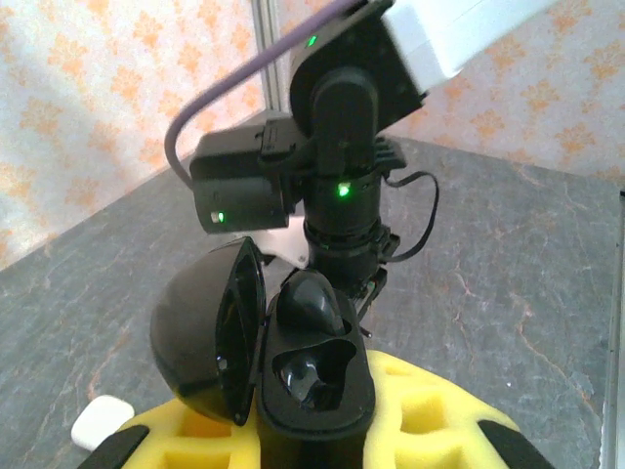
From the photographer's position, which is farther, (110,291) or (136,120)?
(136,120)

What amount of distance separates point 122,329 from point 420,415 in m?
0.447

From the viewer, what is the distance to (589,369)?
0.369 meters

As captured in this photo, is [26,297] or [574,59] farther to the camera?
[574,59]

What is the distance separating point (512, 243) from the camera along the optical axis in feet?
1.667

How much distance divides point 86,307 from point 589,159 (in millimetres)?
803

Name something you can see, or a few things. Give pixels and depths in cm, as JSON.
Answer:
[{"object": "black charging case", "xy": [314, 382], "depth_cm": 7.3}]

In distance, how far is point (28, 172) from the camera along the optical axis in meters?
0.538

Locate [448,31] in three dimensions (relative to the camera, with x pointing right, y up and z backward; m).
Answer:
(0.069, 0.100, -0.187)

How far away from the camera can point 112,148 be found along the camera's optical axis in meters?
0.633

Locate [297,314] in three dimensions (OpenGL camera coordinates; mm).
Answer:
(-2, -16, -78)

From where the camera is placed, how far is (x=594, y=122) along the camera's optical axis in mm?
613

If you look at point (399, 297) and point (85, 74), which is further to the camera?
point (85, 74)

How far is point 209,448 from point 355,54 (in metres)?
0.185

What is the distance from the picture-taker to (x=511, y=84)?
0.646 metres

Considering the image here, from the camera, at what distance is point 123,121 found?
2.082ft

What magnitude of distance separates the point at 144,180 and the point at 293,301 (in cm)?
69.3

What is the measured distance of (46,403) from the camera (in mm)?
378
